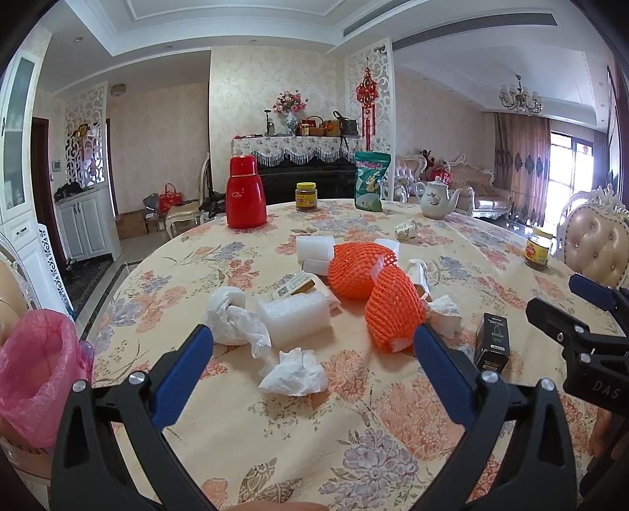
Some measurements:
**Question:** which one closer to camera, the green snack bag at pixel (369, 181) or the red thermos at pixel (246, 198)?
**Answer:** The red thermos.

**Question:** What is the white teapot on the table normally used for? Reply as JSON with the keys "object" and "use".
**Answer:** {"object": "white teapot", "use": "brewing and pouring tea"}

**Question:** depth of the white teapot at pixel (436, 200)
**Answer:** 838 millimeters.

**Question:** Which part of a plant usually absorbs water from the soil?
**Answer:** The roots

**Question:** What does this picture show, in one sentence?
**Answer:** It shows a cluttered dining table with a floral cloth in a decorated home, seen from between black gripper jaws with blue pads.

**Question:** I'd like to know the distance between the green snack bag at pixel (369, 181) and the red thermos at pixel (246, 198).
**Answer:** 489 millimeters.

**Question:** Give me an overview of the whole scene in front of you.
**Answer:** You are at a round table with a floral tablecloth, holding a mix of household items such as white rolls, crumpled white material, orange netting, jars and a teapot. Black gripper parts with blue pads reach in from the edges. Behind the table is a bright home interior with patterned wallpaper, ornate tufted seating and a chandelier.

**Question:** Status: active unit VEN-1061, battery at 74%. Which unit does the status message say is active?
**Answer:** The active unit is VEN-1061.

